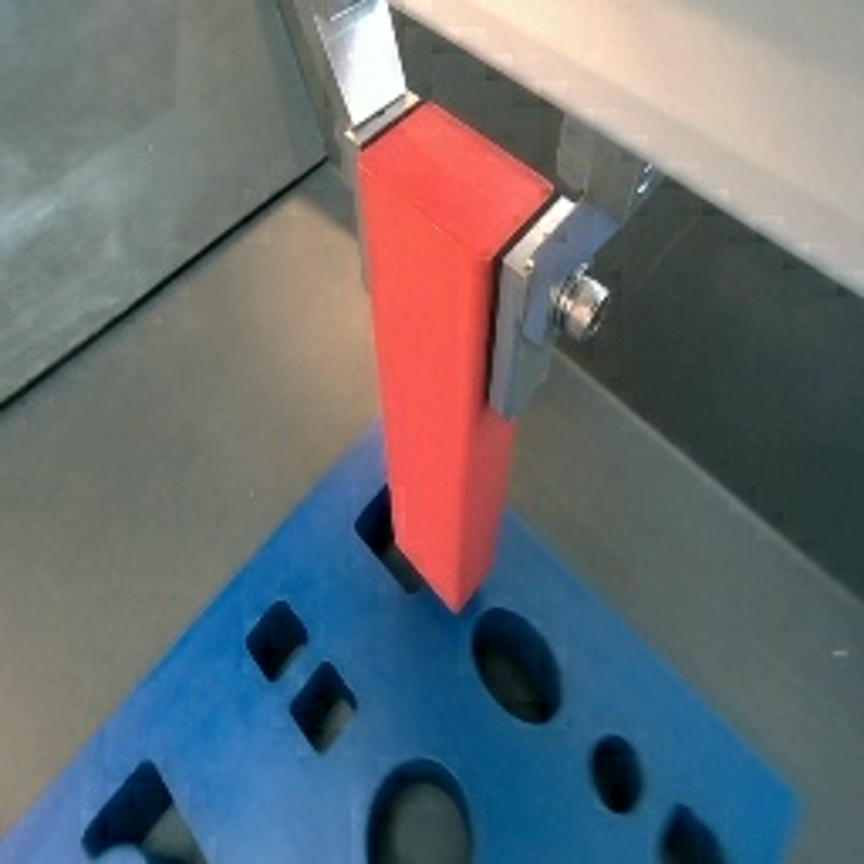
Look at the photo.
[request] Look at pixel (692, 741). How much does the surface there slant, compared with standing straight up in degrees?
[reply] 89
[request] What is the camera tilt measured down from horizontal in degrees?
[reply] 55
